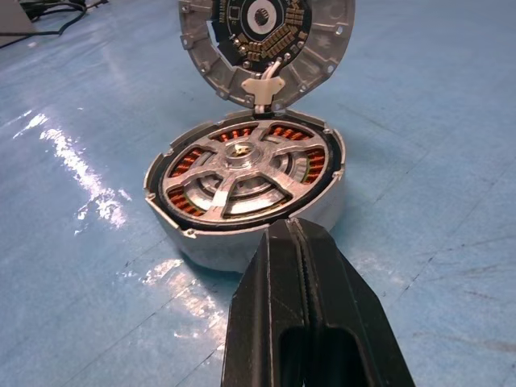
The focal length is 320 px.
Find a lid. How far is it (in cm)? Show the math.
Pixel: (293, 38)
Edge pixels: (190, 55), (343, 55)
Size in pixels = 343 - 190 = 153 px
Real size: about 8.6 cm
Depth = focal length * real size / size in pixels = 320 * 8.6 / 153 = 18.0 cm
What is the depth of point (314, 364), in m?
0.062
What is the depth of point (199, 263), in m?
0.143
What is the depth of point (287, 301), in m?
0.064
